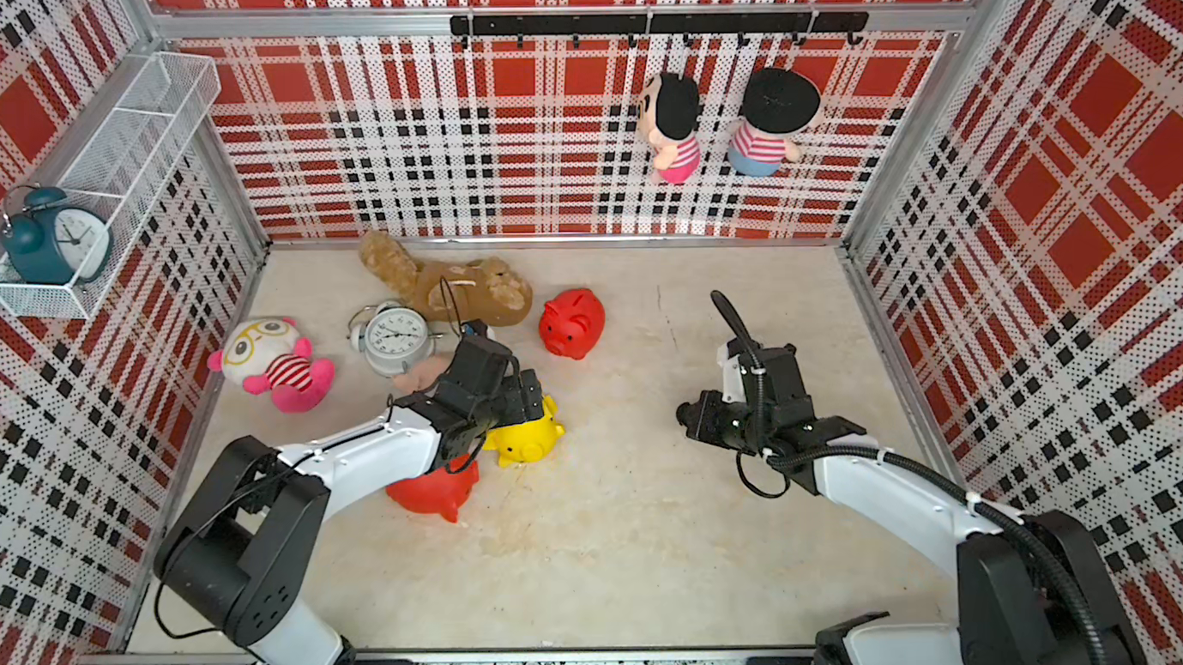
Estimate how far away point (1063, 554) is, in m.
0.441
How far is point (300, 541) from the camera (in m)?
0.464
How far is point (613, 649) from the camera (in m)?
0.789
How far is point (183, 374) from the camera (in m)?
1.025
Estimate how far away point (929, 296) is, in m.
1.054
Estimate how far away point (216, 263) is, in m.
1.139
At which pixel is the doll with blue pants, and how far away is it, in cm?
(777, 105), 94.1 cm
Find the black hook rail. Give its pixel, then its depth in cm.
(798, 24), 90.3 cm
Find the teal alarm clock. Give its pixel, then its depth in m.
(49, 241), 0.622 m
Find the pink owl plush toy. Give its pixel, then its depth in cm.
(269, 354), 99.4 cm
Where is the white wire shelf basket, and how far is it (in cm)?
(119, 173), 80.2 cm
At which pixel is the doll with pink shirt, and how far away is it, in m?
(668, 105), 0.986 m
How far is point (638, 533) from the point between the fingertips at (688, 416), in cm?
17.8
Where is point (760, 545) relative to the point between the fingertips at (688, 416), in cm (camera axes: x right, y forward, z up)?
8.8, -4.6, -16.9
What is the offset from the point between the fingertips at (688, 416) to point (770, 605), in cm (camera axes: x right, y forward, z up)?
8.6, -8.8, -23.1
